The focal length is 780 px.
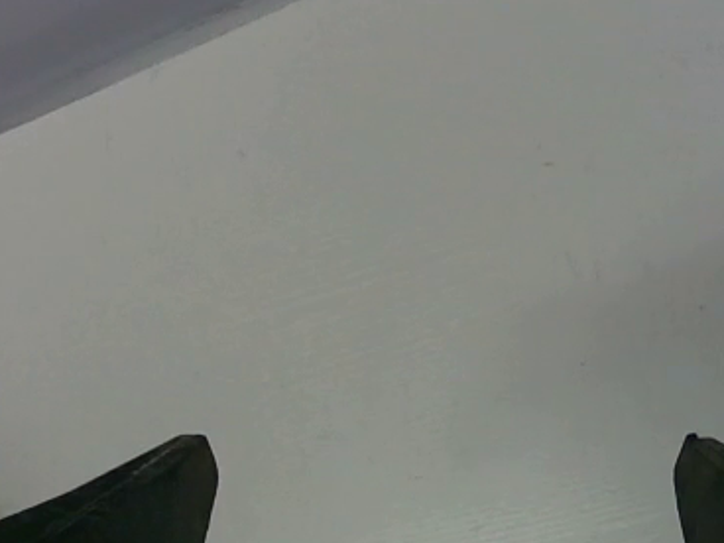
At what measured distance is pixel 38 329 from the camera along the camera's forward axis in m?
0.469

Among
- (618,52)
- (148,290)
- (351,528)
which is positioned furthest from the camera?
(148,290)

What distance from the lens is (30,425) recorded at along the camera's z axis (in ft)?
1.455

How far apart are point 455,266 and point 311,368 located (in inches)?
3.41

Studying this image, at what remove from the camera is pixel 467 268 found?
371 mm

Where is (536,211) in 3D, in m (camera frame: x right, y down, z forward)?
(0.083, -0.028, 0.368)

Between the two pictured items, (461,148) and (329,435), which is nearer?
(329,435)

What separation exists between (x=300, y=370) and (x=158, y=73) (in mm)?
233

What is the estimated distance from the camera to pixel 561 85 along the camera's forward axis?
39.0 centimetres

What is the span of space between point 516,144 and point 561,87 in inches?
1.46

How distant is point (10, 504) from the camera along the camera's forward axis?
428 millimetres

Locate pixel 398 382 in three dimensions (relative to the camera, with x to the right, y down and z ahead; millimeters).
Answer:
(18, 52, 362)

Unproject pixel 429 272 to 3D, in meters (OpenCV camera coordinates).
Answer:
(0.034, 0.001, 0.379)

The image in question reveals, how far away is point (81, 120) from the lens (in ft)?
1.717

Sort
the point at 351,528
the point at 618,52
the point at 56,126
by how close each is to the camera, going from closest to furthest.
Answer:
the point at 351,528
the point at 618,52
the point at 56,126

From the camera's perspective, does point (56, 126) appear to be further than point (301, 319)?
Yes

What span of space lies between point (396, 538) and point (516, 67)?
9.54 inches

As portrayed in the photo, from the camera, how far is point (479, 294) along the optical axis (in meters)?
0.363

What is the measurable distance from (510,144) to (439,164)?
0.037 meters

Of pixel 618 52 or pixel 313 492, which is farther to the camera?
pixel 618 52

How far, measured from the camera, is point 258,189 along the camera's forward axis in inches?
17.41

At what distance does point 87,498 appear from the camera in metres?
0.111

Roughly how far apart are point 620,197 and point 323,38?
0.206 metres
